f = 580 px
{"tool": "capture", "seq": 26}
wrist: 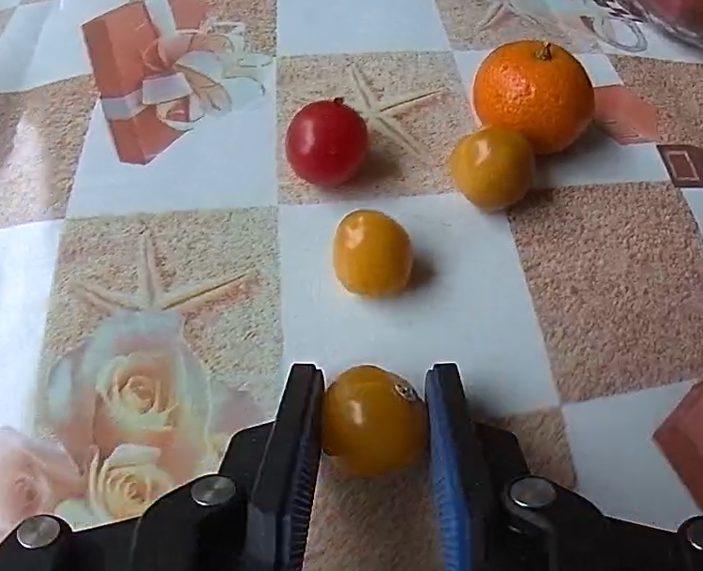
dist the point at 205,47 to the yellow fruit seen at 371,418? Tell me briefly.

Estimated: 5.9 inches.

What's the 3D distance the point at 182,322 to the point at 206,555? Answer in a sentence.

They're about 3.0 inches apart.

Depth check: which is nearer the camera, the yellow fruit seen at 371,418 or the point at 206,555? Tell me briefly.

The point at 206,555, I think.

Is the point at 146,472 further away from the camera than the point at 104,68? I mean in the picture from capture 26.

No.

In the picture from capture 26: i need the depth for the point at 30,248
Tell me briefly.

Somewhere near 5.9 inches.

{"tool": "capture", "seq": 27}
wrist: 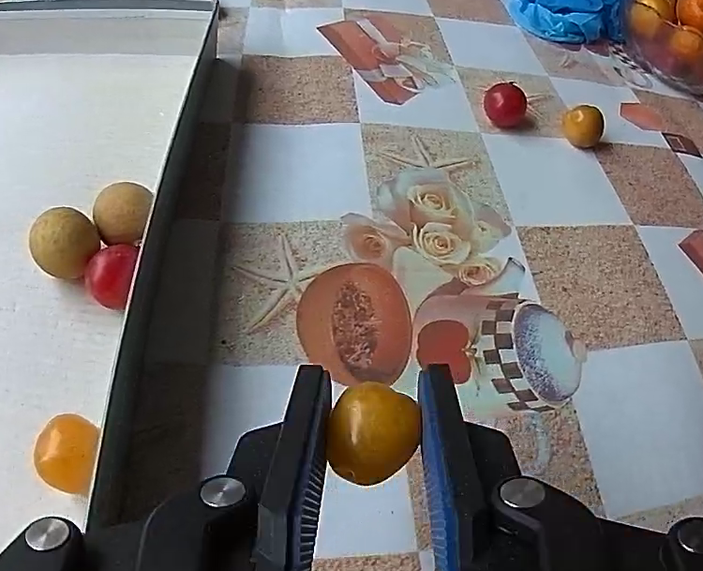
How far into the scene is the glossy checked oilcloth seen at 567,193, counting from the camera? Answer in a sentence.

I'd say 10.3 inches.

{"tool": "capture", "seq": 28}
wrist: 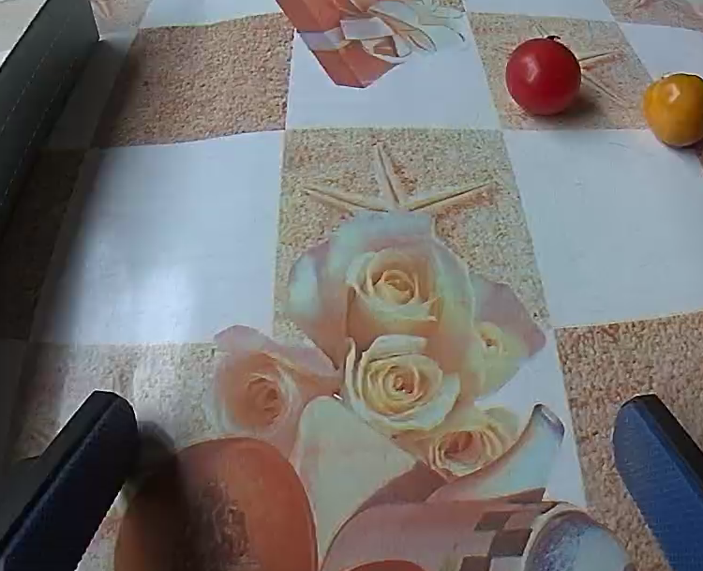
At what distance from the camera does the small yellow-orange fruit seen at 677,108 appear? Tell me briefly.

About 5.6 inches.

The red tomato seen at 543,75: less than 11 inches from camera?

Yes.

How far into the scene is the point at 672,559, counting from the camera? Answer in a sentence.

The depth is 3.2 inches.

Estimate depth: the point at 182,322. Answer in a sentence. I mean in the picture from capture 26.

It's about 5.5 inches away.

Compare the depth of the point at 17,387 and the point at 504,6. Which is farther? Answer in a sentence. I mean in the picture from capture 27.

The point at 504,6 lies farther out.

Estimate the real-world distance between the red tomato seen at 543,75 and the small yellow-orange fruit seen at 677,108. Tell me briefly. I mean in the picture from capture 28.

Straight line: 1.7 inches.

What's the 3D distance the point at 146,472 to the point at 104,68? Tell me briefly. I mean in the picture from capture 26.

Just about 5.7 inches.

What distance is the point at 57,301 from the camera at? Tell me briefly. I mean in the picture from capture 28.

5.2 inches or so.

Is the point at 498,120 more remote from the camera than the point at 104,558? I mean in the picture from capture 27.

Yes.

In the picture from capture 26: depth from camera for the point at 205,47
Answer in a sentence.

The camera is 7.6 inches from the point at 205,47.

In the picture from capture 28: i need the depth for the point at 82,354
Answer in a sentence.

It's roughly 4.9 inches from the lens.

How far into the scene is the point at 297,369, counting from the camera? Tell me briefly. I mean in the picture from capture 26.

Around 4.7 inches.

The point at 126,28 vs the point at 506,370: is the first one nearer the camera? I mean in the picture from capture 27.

No.

